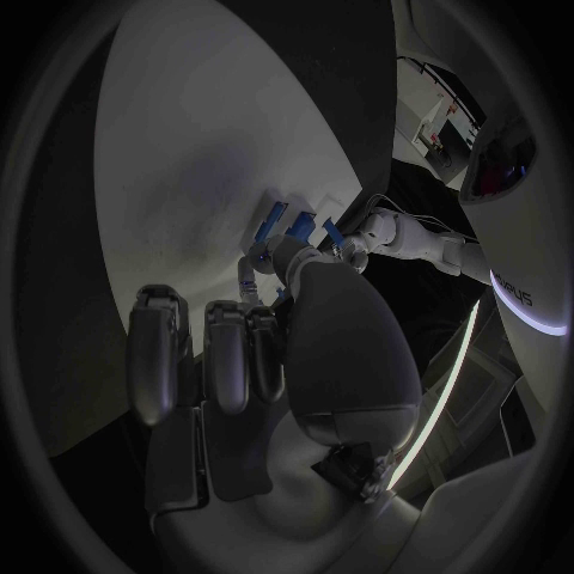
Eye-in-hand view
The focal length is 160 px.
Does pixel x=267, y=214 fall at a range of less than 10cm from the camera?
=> No.
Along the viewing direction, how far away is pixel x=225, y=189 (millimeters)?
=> Approx. 103mm.
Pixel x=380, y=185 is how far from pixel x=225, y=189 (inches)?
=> Approx. 22.3in.
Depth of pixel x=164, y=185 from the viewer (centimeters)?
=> Approx. 6.7cm.
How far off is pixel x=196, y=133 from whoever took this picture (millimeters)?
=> Approx. 60mm.
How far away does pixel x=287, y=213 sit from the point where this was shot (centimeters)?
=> Approx. 18.0cm.
